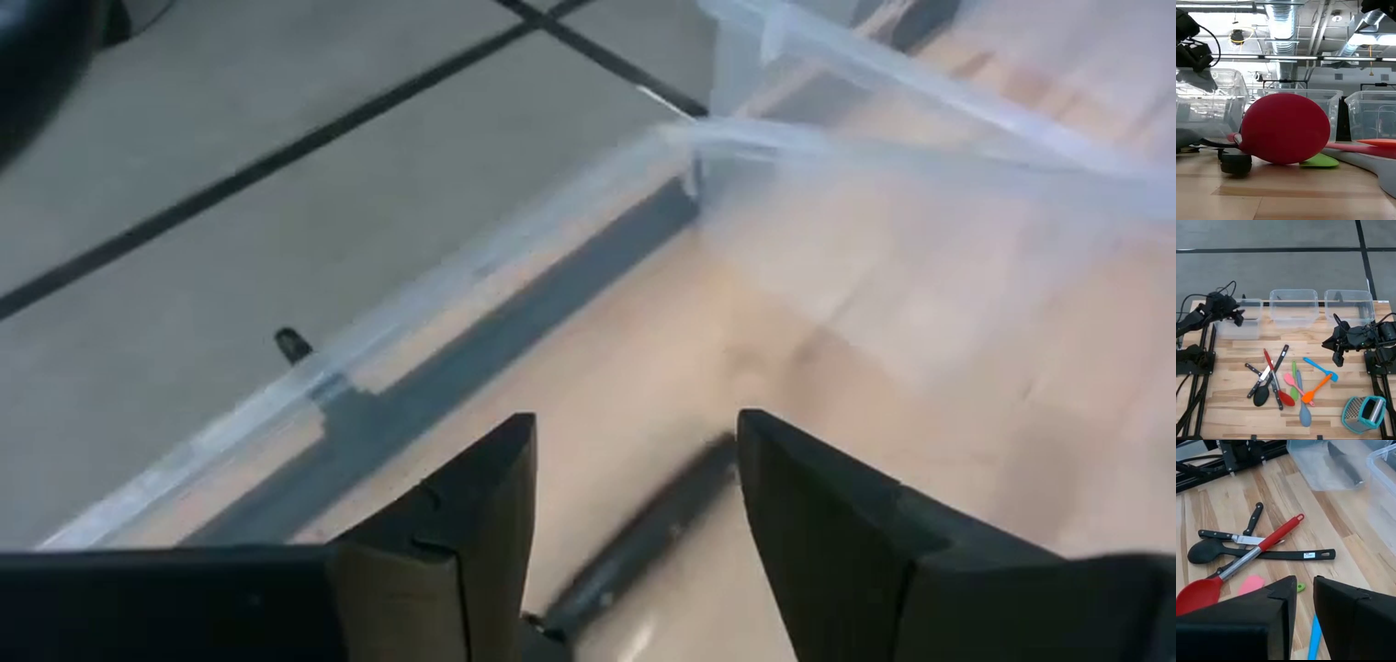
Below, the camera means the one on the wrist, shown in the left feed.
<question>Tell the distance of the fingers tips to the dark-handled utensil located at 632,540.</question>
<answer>0.158 meters</answer>
